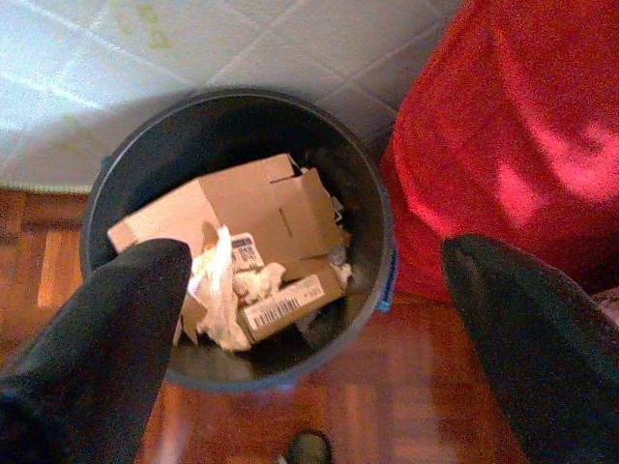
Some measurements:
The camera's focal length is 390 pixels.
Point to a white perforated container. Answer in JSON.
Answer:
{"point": null}
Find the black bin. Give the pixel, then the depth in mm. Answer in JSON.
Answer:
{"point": [373, 208], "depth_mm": 444}
